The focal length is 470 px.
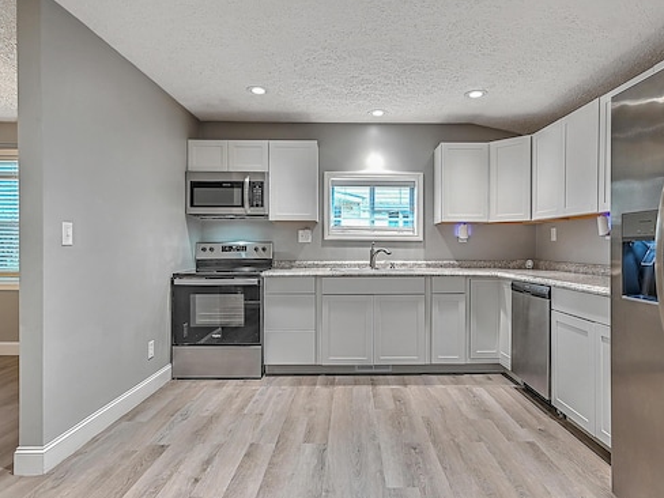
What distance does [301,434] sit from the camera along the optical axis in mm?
2725

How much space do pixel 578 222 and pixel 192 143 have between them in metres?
3.44

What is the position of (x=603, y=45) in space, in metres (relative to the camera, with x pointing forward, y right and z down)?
(2.62, 1.58, -1.18)

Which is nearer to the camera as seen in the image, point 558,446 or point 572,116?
point 558,446

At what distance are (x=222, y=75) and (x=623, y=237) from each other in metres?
2.74

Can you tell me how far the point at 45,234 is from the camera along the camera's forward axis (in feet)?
7.68

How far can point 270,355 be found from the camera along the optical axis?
155 inches

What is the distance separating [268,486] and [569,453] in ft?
5.13

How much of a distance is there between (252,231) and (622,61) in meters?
3.31

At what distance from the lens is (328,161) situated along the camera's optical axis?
4593 mm

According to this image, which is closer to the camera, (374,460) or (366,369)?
(374,460)

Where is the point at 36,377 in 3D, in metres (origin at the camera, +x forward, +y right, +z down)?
(2.31, -1.41, 0.62)

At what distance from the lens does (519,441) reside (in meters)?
2.55

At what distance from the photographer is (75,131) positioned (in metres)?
2.59

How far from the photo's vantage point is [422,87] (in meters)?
3.49

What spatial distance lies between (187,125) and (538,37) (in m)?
3.00

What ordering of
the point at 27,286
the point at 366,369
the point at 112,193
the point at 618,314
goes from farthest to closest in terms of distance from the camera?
the point at 366,369 → the point at 112,193 → the point at 27,286 → the point at 618,314

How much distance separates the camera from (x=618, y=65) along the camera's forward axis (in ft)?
9.49

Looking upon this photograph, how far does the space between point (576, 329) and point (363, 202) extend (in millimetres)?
2499

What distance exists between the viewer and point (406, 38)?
2.66 metres

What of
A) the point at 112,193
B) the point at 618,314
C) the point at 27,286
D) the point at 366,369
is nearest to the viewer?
the point at 618,314

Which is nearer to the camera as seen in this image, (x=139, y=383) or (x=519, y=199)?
(x=139, y=383)

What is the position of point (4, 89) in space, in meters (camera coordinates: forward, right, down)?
(3.83, -2.56, -1.25)
